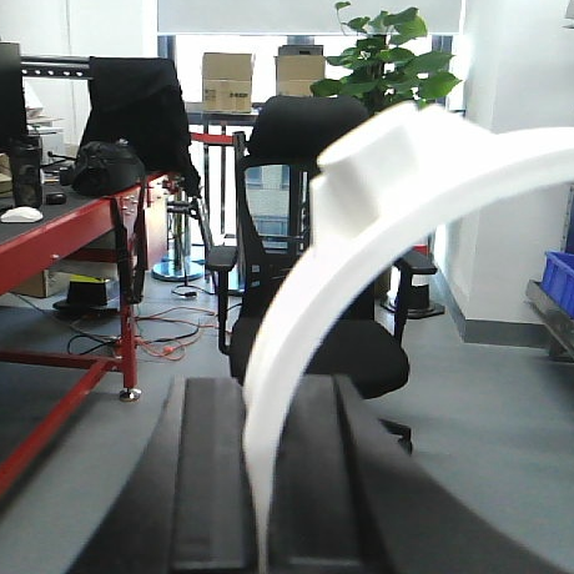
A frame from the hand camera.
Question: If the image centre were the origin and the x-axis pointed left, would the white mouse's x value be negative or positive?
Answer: positive

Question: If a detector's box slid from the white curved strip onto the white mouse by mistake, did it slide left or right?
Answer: left

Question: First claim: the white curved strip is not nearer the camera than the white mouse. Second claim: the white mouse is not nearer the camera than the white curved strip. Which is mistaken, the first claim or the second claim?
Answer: the first claim

